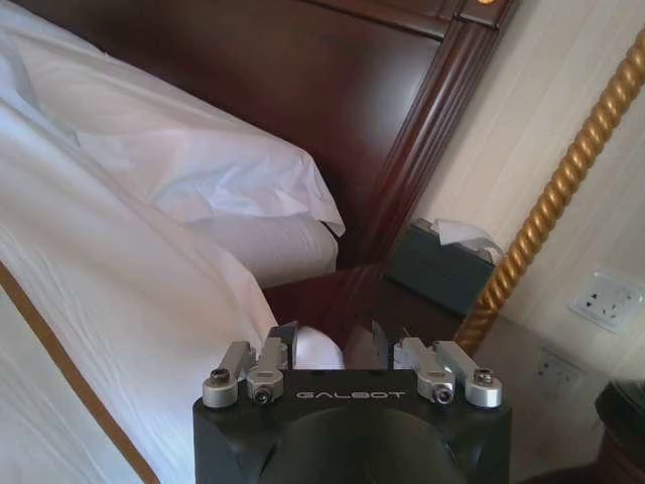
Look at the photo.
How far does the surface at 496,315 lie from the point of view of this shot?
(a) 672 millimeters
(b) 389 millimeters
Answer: a
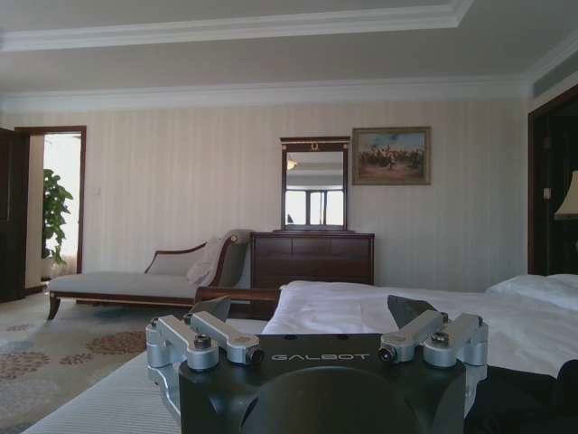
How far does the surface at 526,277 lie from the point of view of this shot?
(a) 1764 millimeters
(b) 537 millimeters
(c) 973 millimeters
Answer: a
